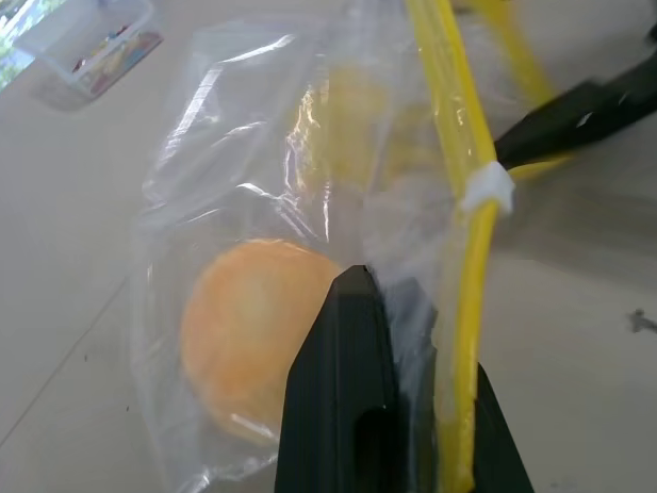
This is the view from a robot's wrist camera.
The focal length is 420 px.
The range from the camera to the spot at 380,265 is 8.4 centimeters.
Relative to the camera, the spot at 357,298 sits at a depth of 7.4 centimeters.
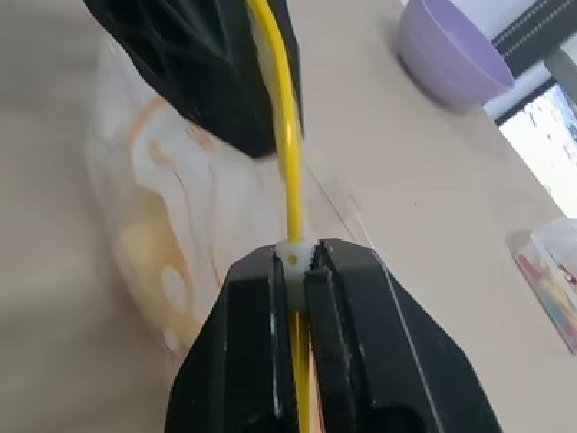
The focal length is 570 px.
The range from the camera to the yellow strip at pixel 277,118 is 10.6 centimeters.
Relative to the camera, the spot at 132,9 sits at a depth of 10.7 centimeters.
